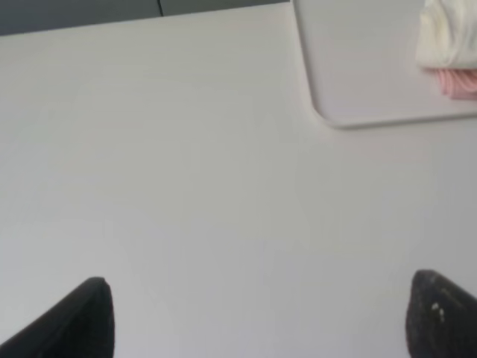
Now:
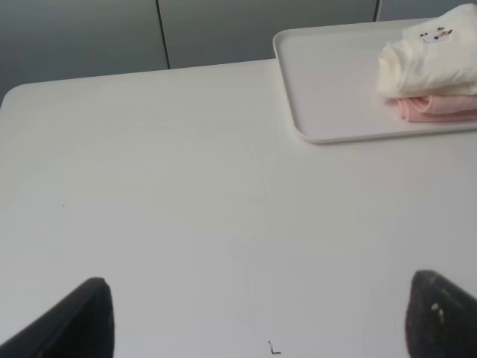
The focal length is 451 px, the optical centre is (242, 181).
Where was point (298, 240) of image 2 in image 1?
[314, 264]
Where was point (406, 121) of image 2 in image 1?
[448, 98]
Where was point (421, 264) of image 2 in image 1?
hidden
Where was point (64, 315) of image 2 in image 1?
on the gripper
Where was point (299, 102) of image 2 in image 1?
[319, 69]
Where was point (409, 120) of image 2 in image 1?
[452, 97]
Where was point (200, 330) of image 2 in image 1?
out of view
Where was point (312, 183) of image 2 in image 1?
[332, 186]
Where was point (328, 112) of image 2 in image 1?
[353, 84]
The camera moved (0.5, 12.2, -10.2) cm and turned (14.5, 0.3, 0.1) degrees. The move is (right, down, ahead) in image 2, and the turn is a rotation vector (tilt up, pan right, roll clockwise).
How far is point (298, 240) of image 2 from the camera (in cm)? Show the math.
Same point in image 1: (314, 264)
Lens distortion: small
With the camera's turn undone = (314, 264) rotated by (-14.5, -0.3, -0.1) degrees = (318, 390)
Disparity in y = 390 − 240 = 150 px
Pixels from centre = 390 − 181 = 209 px
Depth = (focal length × move down − pixels from centre × move ahead) ÷ disparity = (451 × 12.2 − 209 × (-10.2)) ÷ 150 = (5502.2 − (-2131.8)) ÷ 150 = 7634 ÷ 150 = 50.9 cm
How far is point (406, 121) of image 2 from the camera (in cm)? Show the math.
Same point in image 1: (448, 98)
Lens distortion: small
With the camera's turn undone = (448, 98) rotated by (-14.5, -0.3, -0.1) degrees = (442, 213)
Disparity in y = 213 − 121 = 92 px
Pixels from centre = 213 − 181 = 32 px
Depth = (focal length × move down − pixels from centre × move ahead) ÷ disparity = (451 × 12.2 − 32 × (-10.2)) ÷ 92 = (5502.2 − (-326.4)) ÷ 92 = 5828.6 ÷ 92 = 63.4 cm
